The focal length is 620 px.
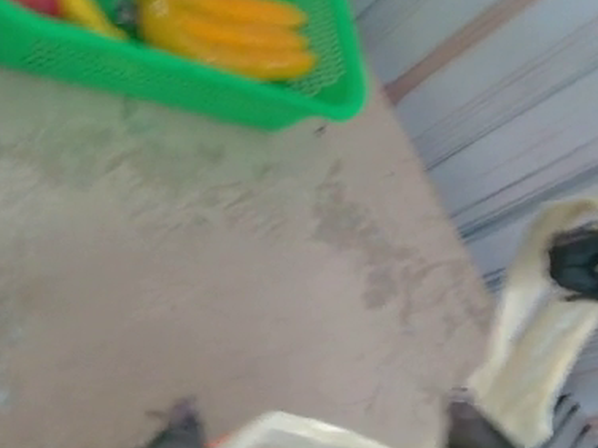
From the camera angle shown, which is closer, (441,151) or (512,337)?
(512,337)

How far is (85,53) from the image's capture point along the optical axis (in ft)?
1.511

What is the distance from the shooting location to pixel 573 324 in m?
0.224

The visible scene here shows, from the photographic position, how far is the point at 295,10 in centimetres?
66.0

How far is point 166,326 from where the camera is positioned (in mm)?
486

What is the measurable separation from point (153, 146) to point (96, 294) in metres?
0.150

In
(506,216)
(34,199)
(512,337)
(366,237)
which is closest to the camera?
(512,337)

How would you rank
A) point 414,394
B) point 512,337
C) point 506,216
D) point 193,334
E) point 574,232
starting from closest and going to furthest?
point 574,232
point 512,337
point 193,334
point 414,394
point 506,216

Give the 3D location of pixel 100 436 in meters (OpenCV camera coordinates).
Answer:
(-0.134, 0.144, 0.422)

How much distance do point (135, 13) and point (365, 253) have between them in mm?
329

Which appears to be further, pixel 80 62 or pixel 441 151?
pixel 441 151

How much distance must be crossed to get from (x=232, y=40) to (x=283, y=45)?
0.177 ft

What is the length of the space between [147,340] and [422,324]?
32.5 centimetres

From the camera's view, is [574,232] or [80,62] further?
[80,62]

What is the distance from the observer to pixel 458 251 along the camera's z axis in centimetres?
77.9

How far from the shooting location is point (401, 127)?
2.653 ft

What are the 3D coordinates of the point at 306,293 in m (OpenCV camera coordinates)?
(0.007, 0.066, 0.591)

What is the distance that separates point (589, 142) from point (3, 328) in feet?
2.098

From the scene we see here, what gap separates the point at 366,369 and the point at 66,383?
286 millimetres

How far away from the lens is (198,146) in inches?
22.83

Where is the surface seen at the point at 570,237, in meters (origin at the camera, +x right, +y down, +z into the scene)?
(0.094, 0.005, 0.211)

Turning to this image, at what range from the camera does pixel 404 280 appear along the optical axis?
27.16 inches

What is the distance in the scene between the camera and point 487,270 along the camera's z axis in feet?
2.767
